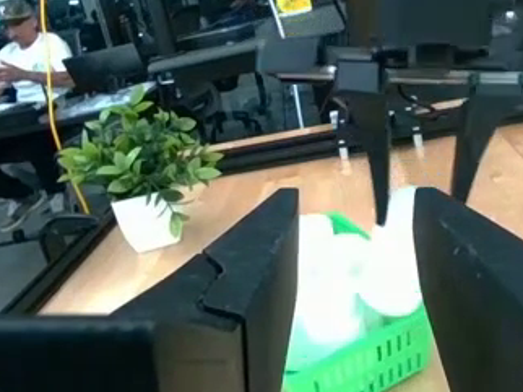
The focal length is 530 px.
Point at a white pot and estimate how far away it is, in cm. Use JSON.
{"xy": [142, 215], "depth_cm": 58.2}
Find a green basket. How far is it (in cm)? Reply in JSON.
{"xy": [384, 358], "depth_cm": 32.1}
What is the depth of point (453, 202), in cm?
9.6
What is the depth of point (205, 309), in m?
0.060
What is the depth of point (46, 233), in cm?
66.5
